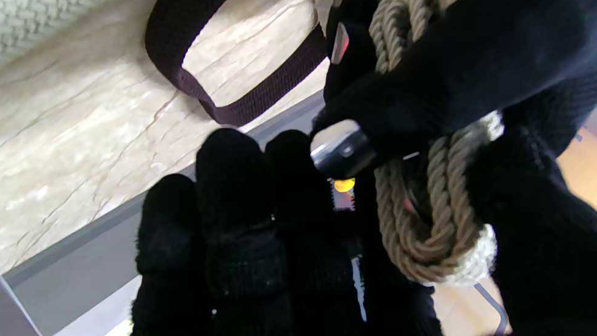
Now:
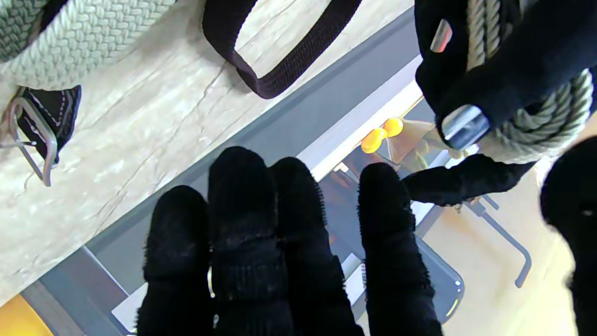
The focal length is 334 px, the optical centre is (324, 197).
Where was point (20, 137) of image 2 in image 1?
out of view
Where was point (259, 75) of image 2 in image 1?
[220, 103]
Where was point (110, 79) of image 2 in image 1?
[18, 98]
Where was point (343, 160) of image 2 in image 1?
hidden
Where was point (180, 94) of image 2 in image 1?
[122, 118]
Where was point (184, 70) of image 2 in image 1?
[124, 92]
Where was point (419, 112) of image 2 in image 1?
hidden
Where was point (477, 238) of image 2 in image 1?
[449, 292]
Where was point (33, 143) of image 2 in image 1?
out of view
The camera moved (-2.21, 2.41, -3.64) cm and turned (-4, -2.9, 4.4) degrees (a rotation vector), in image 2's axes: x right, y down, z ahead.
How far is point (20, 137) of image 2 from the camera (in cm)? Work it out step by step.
In image 1: out of view, so can't triangulate
Depth ~ 20.4 cm
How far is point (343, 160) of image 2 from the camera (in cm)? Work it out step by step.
In image 1: hidden, so can't triangulate
Depth ~ 50.7 cm
